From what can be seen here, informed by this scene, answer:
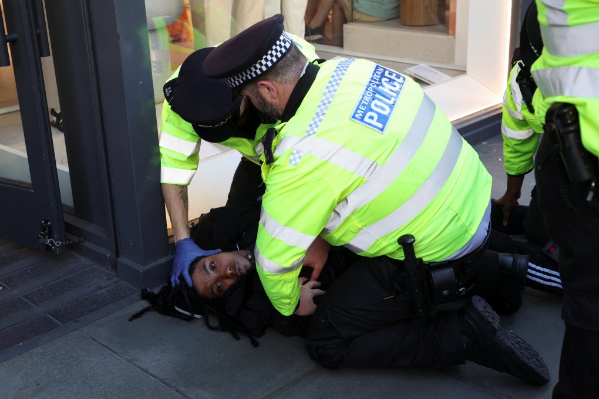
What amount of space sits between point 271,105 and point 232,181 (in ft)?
4.02

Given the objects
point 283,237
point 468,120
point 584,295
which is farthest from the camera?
point 468,120

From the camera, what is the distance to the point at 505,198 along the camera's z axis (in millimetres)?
3621

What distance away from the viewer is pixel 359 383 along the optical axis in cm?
262

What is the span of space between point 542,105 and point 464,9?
4114 mm

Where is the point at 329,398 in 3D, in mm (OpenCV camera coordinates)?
(111, 749, 2537)

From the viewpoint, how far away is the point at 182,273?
311 cm

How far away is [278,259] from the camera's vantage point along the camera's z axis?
7.88 ft

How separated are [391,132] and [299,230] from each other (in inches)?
18.5

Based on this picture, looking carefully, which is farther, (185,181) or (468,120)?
(468,120)

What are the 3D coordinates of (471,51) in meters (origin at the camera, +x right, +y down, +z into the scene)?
(1.42, -1.22, 5.57)

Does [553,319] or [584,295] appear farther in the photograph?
[553,319]

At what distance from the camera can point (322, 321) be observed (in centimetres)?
275

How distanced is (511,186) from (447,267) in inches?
43.3

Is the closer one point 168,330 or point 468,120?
point 168,330

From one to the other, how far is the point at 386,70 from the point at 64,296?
6.31 feet

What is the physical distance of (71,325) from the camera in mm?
3072

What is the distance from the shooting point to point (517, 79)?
117 inches

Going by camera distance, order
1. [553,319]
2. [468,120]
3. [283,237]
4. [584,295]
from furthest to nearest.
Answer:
[468,120]
[553,319]
[283,237]
[584,295]

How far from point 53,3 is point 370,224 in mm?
1931

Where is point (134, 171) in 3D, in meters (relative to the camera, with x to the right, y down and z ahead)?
(-0.77, -0.13, 3.14)

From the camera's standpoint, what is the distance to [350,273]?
2.76 meters

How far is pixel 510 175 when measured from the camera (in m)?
3.47
